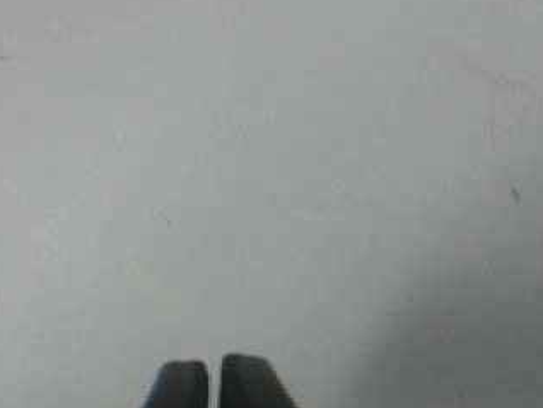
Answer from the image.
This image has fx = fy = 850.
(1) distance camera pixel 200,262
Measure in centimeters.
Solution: 24.5 cm
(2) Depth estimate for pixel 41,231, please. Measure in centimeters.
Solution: 24.7 cm
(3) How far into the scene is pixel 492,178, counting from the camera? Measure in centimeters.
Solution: 24.5 cm
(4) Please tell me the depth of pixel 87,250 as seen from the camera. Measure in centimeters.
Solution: 24.6 cm
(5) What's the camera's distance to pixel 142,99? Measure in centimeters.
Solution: 24.9 cm
